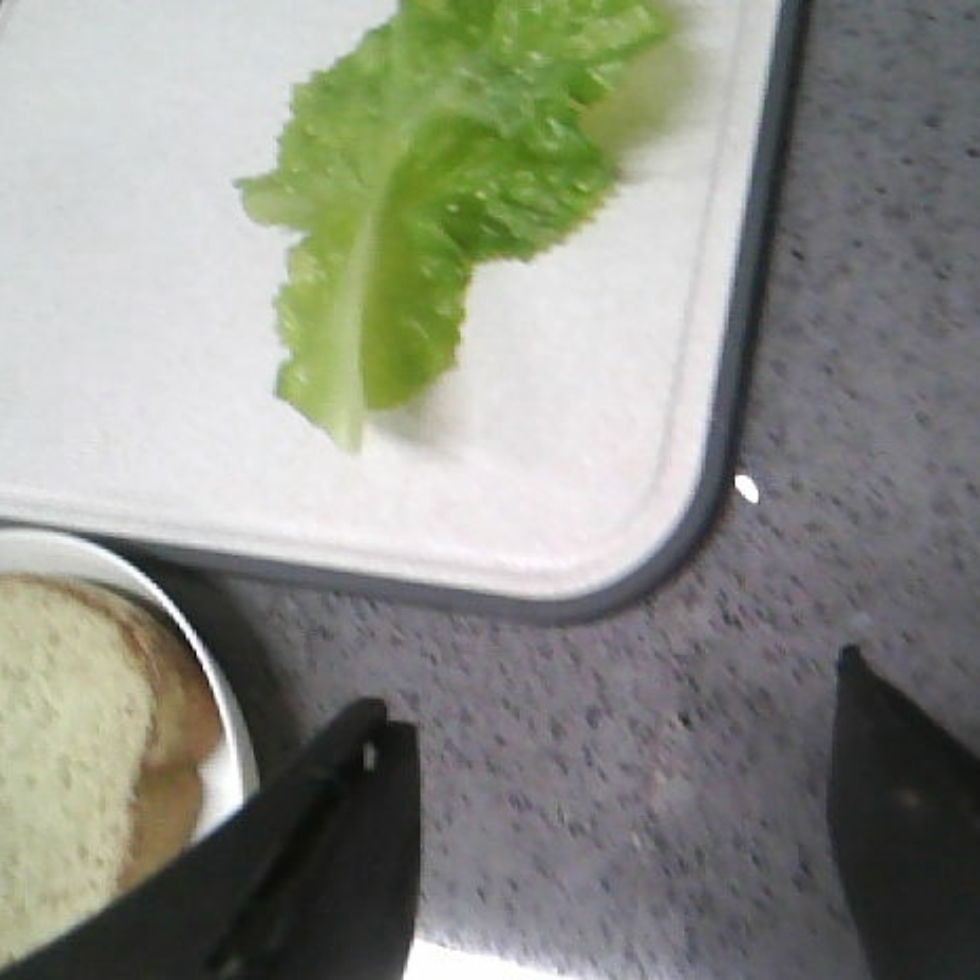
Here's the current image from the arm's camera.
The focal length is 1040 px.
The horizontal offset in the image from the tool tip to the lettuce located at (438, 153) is 0.049 m left.
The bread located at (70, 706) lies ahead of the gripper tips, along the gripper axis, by 0.123 m.
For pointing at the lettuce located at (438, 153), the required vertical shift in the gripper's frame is up.
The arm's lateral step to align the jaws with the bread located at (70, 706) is 0.133 m left.
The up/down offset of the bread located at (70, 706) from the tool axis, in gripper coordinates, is 0.071 m down.
